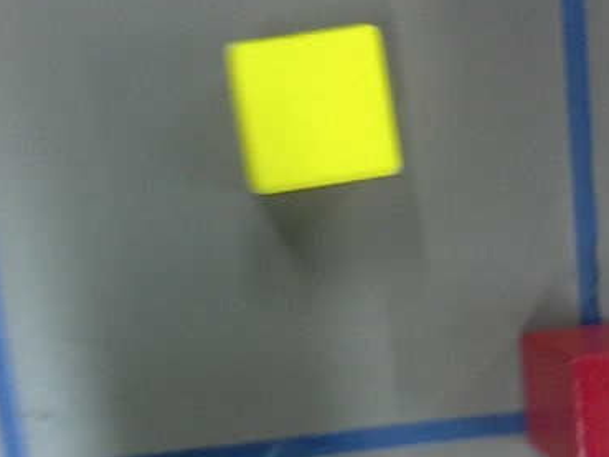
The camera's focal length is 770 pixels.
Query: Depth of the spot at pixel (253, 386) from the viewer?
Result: 310 mm
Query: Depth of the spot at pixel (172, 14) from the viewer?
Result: 296 mm
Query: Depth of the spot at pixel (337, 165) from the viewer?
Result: 258 mm
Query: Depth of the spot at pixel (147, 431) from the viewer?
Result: 306 mm
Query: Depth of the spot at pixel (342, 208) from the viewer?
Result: 309 mm
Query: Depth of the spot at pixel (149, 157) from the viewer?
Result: 299 mm
